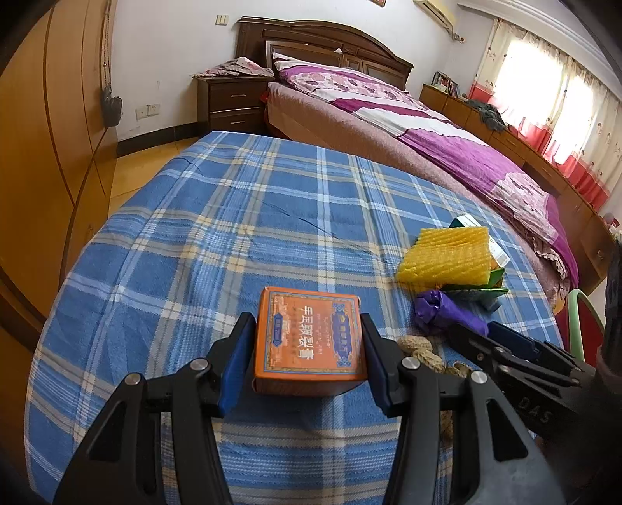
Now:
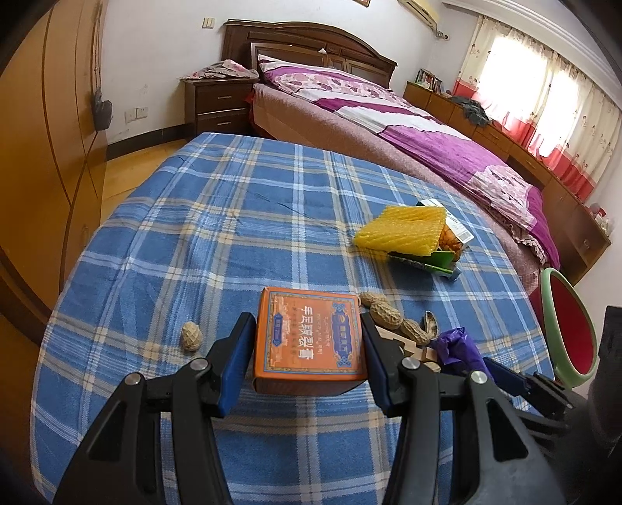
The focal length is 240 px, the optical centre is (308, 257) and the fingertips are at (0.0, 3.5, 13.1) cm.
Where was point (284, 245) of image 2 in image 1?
[309, 275]
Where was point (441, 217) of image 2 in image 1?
[487, 239]
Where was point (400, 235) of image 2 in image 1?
[453, 263]
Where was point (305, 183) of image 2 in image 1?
[330, 194]
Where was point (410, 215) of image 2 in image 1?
[453, 238]
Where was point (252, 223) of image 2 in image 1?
[269, 245]
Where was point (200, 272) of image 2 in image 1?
[204, 311]
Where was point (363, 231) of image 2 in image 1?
[407, 261]
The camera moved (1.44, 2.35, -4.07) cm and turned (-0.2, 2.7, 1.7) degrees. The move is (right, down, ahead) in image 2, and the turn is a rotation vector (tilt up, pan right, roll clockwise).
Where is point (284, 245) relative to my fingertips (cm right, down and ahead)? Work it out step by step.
Match in image 1: (309, 275)
Lens distortion: small
With the camera's turn undone = (309, 275) rotated by (0.2, -2.7, -1.7) degrees = (298, 274)
Parallax in y = 274 - 245 = 29 px
Pixels from centre = 274 - 257 = 17 px
Depth = (focal length * move down - pixels from centre * move ahead) / parallax = (240 * 2.35 - 17 * (-4.07)) / 29 = (564 - (-69.19)) / 29 = 633.19 / 29 = 21.8 cm
Right of the camera = (x - centre x) * depth / focal length = (284 - 308) * 21.8 / 240 = -2.2 cm
Down from the camera = (y - centre y) * depth / focal length = (245 - 257) * 21.8 / 240 = -1.1 cm
From the fingertips = (right, down, depth) - fingertips = (-2.2, -1.1, 21.8) - (0.0, 3.5, 13.1) = (-2.2, -4.6, 8.7) cm
Is that point where the fingertips would close? no
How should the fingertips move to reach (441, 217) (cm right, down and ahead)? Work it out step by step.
Match in image 1: (487, 239)
Lens distortion: too large to triangulate
Depth by eye ~ 22.0 cm
Right of the camera ~ 13.9 cm
Down from the camera ~ -4.1 cm
From the fingertips = (right, down, depth) - fingertips = (13.9, -4.1, 22.0) - (0.0, 3.5, 13.1) = (13.9, -7.6, 8.9) cm
Is that point where the fingertips would close? no
